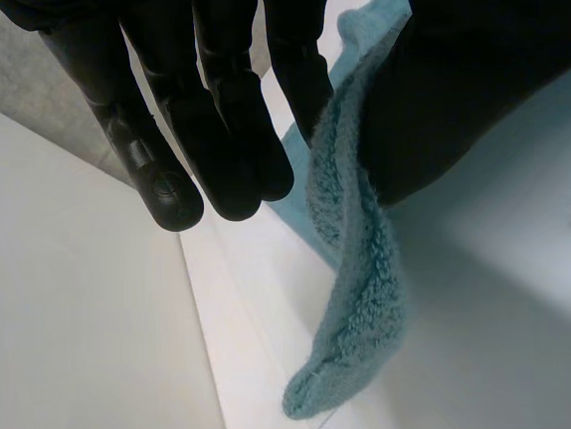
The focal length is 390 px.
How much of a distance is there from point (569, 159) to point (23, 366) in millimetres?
343

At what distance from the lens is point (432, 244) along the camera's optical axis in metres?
0.24

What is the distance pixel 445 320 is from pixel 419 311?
0.054ft

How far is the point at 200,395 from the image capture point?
12.69 inches

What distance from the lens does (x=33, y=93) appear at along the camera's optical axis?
1.875ft

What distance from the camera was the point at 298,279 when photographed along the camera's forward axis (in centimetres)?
32.6

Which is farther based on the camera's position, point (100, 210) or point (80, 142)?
point (80, 142)

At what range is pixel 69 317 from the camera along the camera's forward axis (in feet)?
1.02

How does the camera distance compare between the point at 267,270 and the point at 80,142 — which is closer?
the point at 267,270

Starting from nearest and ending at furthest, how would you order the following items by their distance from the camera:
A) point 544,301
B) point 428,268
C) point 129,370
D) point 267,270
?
point 544,301, point 428,268, point 129,370, point 267,270

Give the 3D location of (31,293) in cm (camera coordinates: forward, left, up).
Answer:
(30.7, 20.4, -6.3)

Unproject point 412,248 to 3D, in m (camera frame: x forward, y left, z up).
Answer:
(0.247, -0.080, -0.022)

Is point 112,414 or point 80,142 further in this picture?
point 80,142

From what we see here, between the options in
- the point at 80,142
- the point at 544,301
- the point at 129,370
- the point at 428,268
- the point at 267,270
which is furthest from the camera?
the point at 80,142

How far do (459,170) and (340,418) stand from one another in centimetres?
16.9

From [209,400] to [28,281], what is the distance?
180mm

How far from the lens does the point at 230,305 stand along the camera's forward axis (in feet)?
1.27

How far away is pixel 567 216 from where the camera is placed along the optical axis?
18.4 cm

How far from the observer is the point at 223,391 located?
326 millimetres

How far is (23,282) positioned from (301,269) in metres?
0.23

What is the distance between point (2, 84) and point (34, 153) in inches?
5.22

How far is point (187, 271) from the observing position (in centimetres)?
50.6

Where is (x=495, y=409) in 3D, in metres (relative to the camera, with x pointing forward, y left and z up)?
(0.171, -0.094, -0.087)
